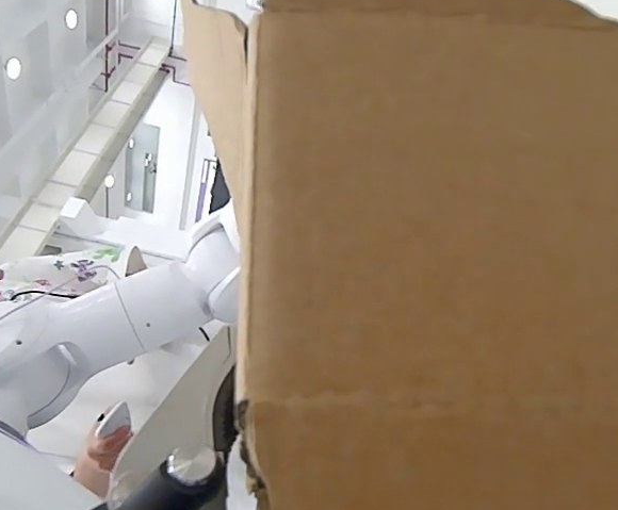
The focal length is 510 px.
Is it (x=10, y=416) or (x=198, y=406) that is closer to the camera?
(x=198, y=406)

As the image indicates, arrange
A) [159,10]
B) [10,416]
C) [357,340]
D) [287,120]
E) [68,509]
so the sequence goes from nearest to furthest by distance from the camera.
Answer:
[357,340], [287,120], [68,509], [10,416], [159,10]

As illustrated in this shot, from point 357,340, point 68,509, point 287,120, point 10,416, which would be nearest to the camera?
point 357,340

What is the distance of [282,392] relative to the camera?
0.058 meters

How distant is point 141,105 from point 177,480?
718.7 centimetres

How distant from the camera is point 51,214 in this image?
5.869 meters

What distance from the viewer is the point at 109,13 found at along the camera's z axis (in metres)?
6.931

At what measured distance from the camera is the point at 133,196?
6.436 m

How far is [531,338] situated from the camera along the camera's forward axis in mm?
64

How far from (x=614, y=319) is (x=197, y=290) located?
1.775 feet

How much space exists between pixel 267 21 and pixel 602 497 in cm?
9.2

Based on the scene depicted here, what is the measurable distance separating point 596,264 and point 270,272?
0.148 ft

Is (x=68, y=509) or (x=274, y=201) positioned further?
(x=68, y=509)

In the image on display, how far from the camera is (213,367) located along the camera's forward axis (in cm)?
10.5

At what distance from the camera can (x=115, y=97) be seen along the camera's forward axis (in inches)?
265.74

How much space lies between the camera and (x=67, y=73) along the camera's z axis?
21.517 ft

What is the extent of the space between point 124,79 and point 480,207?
298.02 inches

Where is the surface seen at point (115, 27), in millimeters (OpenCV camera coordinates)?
(-2628, -3079, 6961)

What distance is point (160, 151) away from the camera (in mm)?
6433

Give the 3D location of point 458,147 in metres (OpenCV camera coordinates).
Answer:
(0.023, -0.017, 0.084)

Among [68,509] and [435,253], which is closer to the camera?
[435,253]

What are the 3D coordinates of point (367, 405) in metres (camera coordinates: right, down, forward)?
(0.007, 0.017, 0.058)

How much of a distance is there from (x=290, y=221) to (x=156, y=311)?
1.731 ft
